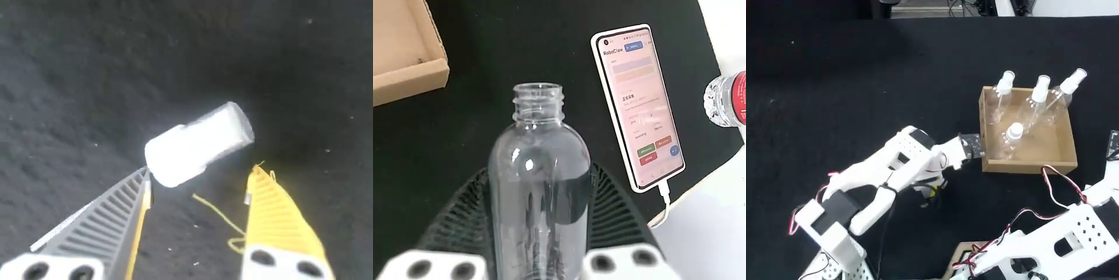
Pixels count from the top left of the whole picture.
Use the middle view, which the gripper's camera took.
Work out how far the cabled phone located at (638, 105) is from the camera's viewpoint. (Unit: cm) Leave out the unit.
26.8
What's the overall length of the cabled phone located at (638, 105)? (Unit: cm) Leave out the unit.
16.1
